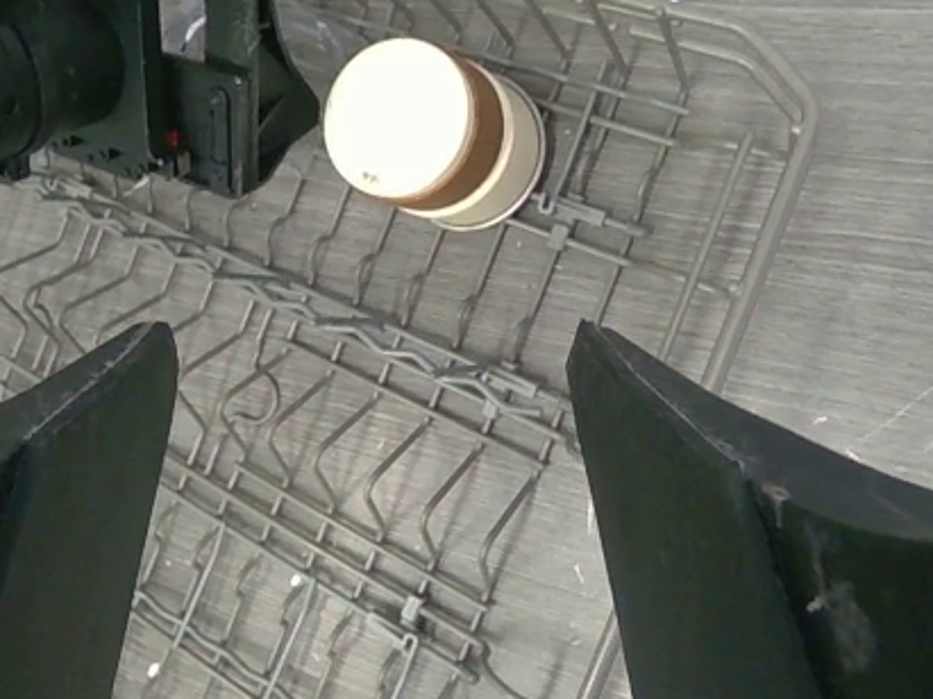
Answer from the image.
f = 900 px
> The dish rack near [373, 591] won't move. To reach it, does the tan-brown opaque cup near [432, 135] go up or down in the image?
down
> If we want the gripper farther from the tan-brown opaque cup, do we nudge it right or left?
left
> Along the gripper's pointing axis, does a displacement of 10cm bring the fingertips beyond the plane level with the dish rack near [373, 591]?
Yes
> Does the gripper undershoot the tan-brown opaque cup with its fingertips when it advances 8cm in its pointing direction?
Yes
